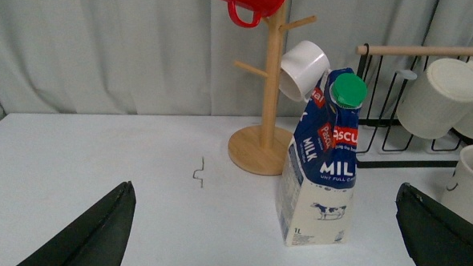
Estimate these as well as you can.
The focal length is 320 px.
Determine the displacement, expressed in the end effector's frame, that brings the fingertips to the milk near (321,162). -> right 77 mm; down 118 mm; forward 163 mm
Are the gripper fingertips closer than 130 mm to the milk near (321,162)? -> no
